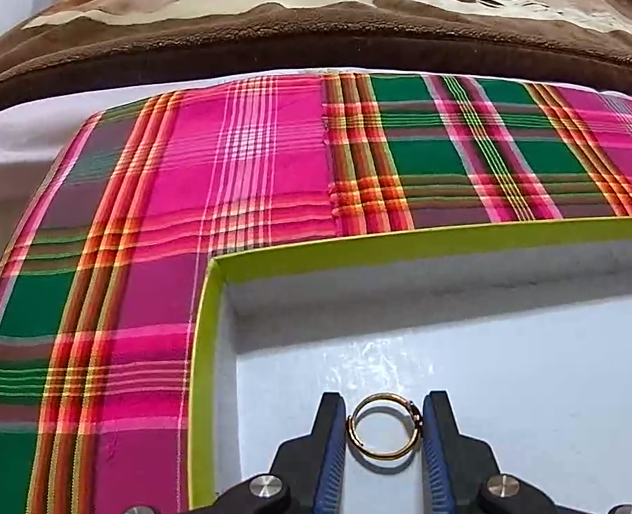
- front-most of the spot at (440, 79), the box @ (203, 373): the box @ (203, 373)
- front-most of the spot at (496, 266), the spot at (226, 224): the spot at (496, 266)
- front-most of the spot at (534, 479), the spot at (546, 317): the spot at (534, 479)
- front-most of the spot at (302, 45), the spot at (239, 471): the spot at (239, 471)
